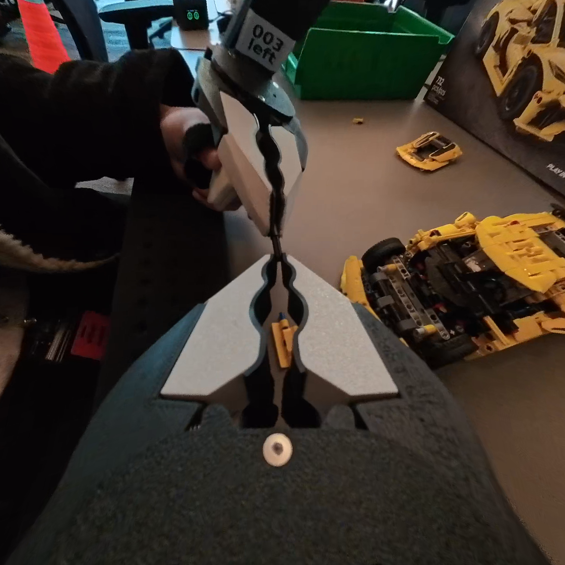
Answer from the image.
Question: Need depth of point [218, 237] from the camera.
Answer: 25.0 centimetres

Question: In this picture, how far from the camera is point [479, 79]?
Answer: 42.8 centimetres

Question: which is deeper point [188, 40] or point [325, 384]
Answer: point [188, 40]

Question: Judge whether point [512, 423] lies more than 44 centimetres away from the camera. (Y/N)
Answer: N

